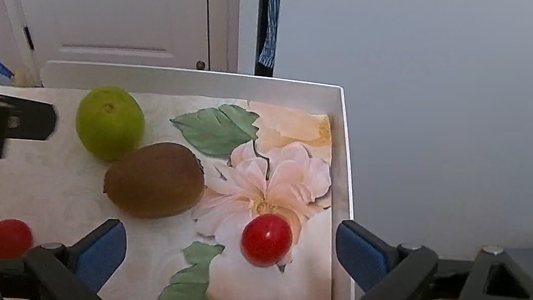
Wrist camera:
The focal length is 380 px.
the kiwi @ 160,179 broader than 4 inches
No.
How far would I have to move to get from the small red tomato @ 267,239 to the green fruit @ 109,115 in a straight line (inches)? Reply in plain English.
Somewhere around 5.4 inches.
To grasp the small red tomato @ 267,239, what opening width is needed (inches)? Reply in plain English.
The small red tomato @ 267,239: about 1.2 inches.
